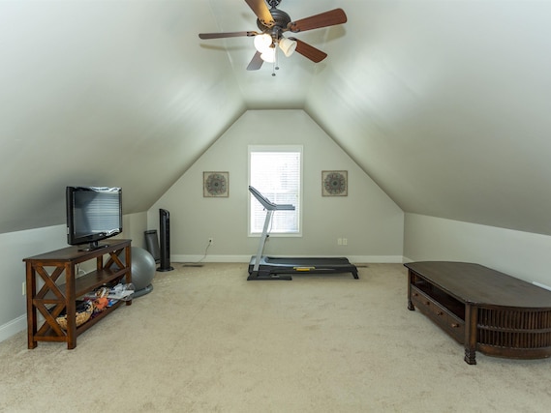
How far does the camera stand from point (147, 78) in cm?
260

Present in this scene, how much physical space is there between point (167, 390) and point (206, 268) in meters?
3.24

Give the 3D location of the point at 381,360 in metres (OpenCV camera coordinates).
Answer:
(0.81, 1.18, 2.38)

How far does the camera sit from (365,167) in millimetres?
5301

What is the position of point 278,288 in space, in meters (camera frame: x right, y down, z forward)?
(0.04, 1.10, 4.20)

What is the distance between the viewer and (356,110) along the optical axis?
12.0 ft

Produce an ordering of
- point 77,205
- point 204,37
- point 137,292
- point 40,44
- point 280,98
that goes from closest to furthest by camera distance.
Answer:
point 40,44 < point 204,37 < point 77,205 < point 137,292 < point 280,98

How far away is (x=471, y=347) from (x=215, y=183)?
444cm

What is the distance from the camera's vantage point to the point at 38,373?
220 cm

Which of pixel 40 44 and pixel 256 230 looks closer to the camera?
pixel 40 44

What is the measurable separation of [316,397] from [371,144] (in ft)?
10.3

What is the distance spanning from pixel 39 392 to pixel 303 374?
171 centimetres

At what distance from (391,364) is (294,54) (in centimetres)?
306

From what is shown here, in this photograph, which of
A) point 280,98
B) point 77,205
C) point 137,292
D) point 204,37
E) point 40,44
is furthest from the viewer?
point 280,98

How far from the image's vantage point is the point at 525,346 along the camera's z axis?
2.24m

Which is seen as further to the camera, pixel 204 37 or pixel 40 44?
pixel 204 37

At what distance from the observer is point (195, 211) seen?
5.68 meters

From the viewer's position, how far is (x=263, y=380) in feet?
6.97

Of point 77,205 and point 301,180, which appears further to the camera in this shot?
point 301,180

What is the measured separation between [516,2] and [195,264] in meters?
5.17

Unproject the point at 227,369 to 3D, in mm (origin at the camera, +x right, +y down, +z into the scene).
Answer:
(-348, 1176, 2251)

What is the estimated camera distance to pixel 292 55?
11.1 ft

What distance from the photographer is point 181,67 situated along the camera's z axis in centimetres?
287
